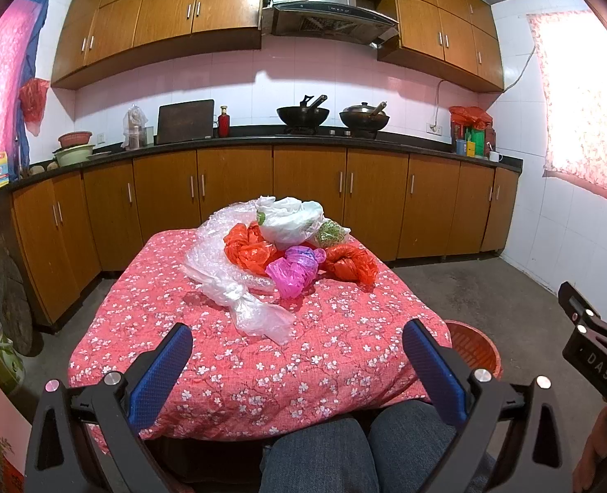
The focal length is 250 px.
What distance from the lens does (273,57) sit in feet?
4.639

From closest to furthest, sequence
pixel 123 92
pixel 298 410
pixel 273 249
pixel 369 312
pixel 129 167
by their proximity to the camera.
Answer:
pixel 298 410 → pixel 369 312 → pixel 273 249 → pixel 129 167 → pixel 123 92

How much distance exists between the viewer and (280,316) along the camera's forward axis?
0.323 meters

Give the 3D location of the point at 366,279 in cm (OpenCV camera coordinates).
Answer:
(10.3, 5.3, 40.1)

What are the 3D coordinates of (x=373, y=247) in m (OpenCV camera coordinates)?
(0.413, 0.008, 1.460)

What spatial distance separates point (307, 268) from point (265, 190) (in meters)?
0.928

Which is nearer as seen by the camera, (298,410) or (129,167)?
(298,410)

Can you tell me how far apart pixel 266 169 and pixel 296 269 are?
36.95 inches

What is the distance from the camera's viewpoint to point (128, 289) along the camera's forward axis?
0.376 metres

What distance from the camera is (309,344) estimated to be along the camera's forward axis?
0.297 meters

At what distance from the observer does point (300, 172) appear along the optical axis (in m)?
1.225

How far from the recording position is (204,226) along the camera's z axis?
0.483 metres

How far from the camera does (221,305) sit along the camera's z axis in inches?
13.69

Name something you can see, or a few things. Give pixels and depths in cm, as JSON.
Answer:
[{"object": "red flowered cloth", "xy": [299, 374], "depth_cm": 25.7}, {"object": "white bag", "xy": [291, 222], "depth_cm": 40.4}, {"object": "dark counter", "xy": [258, 140], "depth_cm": 112.3}, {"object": "pink bag", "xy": [295, 271], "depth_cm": 36.1}]

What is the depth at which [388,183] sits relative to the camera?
4.310 feet

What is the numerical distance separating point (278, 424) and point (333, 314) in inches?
6.81

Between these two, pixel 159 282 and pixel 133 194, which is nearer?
pixel 159 282

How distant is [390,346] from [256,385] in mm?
170
